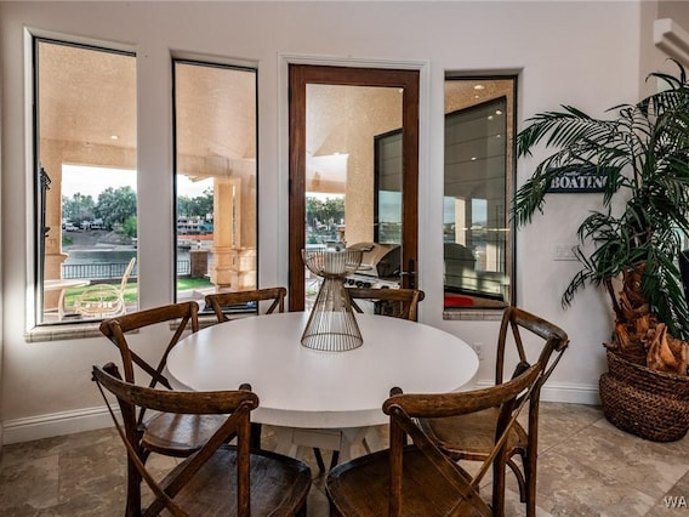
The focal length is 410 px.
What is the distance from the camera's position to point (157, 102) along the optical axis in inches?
102

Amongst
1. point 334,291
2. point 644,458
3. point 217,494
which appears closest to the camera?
point 217,494

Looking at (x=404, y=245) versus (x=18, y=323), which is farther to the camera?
(x=404, y=245)

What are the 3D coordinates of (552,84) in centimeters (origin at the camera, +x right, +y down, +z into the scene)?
(149, -125, 295)

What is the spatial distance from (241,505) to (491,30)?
3236 millimetres

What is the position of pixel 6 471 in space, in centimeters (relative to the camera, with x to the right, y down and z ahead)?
(-173, 109, 211)

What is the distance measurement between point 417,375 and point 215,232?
6.84 feet

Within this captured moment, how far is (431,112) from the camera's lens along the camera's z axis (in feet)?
9.78

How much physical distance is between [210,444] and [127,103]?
2.48m

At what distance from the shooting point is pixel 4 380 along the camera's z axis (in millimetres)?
2362

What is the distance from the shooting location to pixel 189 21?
2.63 metres

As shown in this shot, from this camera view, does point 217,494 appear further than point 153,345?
No

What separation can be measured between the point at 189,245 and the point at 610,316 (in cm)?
307

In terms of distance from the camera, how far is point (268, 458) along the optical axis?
139cm

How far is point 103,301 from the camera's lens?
2.76 metres

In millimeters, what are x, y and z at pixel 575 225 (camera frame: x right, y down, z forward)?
(1669, -242, 2971)

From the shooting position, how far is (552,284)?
3.00 meters

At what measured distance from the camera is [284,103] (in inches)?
111

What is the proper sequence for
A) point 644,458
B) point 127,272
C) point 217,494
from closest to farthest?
1. point 217,494
2. point 644,458
3. point 127,272

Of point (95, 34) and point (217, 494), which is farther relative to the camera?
point (95, 34)

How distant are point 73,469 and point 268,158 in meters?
2.11

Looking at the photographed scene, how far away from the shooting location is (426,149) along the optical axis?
2986mm

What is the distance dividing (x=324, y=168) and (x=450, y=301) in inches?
55.1
